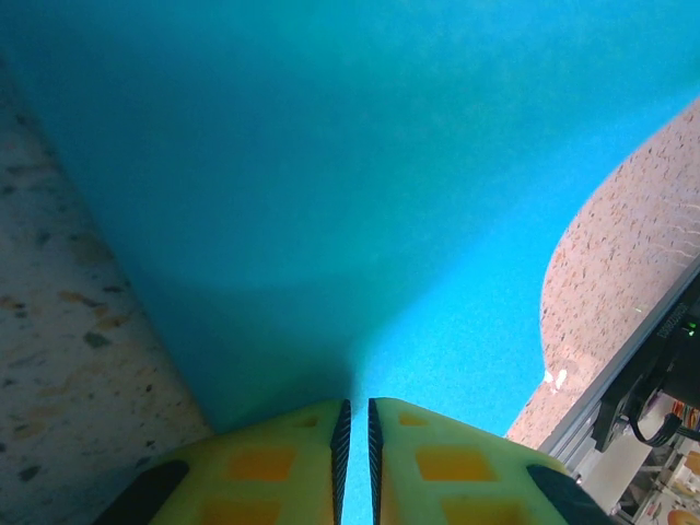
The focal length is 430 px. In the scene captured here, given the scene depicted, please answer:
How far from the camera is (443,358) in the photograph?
118mm

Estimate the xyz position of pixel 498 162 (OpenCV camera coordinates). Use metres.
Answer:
(0.035, -0.023, 0.100)

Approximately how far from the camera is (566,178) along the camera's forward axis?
12.6 centimetres

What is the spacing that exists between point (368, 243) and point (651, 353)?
32.4 centimetres

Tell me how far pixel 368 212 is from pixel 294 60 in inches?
1.18

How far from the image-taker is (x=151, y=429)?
0.206 ft

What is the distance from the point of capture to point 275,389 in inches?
3.17

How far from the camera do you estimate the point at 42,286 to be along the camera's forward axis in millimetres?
47

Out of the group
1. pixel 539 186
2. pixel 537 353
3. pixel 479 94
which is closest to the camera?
pixel 479 94

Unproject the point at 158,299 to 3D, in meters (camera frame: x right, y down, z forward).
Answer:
(-0.026, 0.005, 0.058)

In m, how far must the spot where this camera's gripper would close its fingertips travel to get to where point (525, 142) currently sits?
0.08

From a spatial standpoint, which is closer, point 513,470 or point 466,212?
point 513,470

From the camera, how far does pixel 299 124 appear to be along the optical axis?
6.4 centimetres

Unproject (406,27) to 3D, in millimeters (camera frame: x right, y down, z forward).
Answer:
(9, -38, 69)

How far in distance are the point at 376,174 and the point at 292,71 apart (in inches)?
0.96

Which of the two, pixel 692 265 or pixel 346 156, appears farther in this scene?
pixel 692 265

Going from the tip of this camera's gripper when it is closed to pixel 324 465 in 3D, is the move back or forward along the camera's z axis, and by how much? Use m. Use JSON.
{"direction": "back", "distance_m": 0.029}

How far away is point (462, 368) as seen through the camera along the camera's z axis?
12.7 centimetres

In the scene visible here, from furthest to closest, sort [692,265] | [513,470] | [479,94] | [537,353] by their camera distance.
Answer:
[692,265] > [537,353] > [479,94] > [513,470]

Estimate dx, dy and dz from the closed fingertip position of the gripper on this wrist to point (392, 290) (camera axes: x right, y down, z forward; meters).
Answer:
(0.008, -0.028, 0.000)

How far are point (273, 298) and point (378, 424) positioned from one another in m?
0.03

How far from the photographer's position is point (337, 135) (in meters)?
0.07

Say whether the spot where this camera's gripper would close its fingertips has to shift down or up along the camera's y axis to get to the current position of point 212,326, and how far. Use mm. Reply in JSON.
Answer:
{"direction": "up", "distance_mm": 24}

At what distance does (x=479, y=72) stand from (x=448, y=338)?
6.7 centimetres

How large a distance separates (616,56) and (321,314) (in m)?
0.11

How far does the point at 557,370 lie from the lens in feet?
0.63

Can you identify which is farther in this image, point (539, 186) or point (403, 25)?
point (539, 186)
